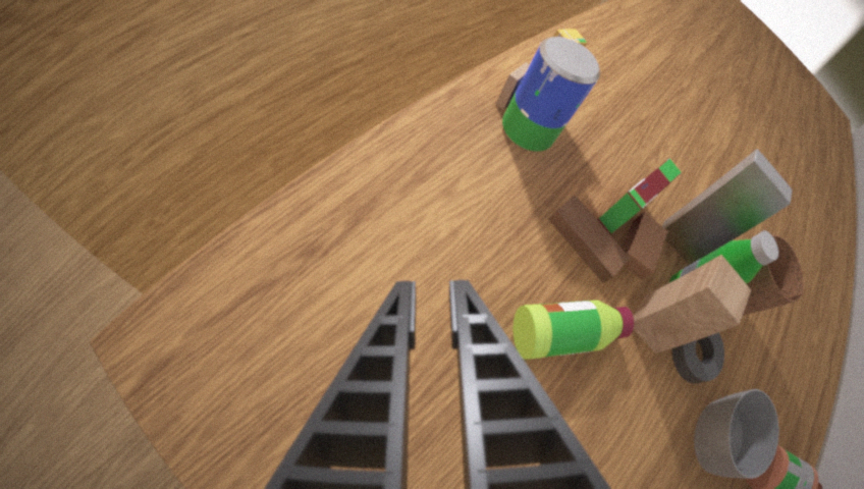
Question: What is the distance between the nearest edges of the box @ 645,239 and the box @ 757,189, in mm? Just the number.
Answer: 10

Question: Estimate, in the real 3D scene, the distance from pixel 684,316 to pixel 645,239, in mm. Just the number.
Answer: 110

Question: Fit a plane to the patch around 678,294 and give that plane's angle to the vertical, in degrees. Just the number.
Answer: 0

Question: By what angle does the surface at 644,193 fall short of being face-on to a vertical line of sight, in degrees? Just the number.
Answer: 0

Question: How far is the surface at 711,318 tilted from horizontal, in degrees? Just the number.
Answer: 90

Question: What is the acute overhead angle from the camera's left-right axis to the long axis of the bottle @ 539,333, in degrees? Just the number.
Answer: 5

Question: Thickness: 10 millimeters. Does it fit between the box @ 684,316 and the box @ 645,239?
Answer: Yes

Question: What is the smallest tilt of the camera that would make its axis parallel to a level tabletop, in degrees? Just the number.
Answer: 64

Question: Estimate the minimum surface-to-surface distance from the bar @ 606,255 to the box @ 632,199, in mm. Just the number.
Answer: 5

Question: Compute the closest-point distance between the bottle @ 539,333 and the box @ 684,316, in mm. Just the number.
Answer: 22

